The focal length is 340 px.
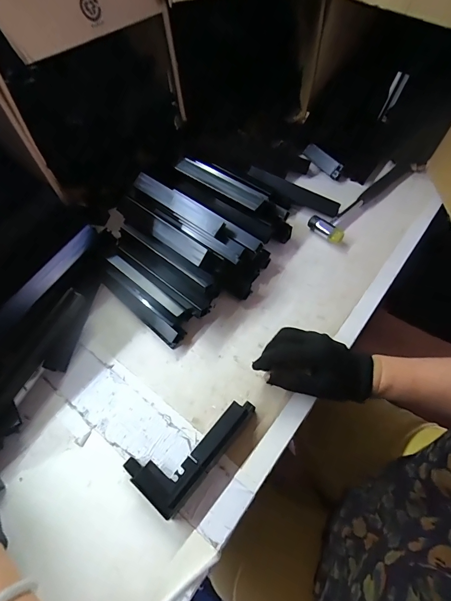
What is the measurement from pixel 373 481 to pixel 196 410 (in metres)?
0.253

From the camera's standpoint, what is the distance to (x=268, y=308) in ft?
1.658

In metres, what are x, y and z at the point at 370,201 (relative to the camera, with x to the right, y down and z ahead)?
(0.250, -0.170, 0.588)

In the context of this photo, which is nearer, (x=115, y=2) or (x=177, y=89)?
(x=115, y=2)

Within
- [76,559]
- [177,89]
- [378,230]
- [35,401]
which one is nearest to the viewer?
[76,559]

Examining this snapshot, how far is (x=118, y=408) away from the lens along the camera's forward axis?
0.444 m

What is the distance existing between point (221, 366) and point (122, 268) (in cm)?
20.7

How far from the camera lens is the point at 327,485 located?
580 mm

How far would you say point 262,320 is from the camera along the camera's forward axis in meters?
0.497

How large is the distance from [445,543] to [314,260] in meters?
0.391

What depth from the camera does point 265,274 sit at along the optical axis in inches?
21.42

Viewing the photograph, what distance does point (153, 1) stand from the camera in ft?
1.675

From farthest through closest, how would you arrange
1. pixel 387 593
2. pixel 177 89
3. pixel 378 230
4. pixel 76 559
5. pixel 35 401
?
1. pixel 177 89
2. pixel 378 230
3. pixel 35 401
4. pixel 76 559
5. pixel 387 593

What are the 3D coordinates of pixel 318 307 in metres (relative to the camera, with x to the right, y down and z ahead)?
(0.137, 0.010, 0.506)

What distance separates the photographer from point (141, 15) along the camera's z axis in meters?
0.506

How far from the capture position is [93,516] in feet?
1.249

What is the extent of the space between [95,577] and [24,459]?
15.7 centimetres

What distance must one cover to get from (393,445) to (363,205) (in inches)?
15.26

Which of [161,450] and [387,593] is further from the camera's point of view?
[161,450]

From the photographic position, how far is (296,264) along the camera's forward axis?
21.29 inches

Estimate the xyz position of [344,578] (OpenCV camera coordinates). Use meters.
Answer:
(0.116, 0.270, 0.331)

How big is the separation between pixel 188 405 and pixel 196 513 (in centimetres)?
11.9

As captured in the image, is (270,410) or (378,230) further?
(378,230)
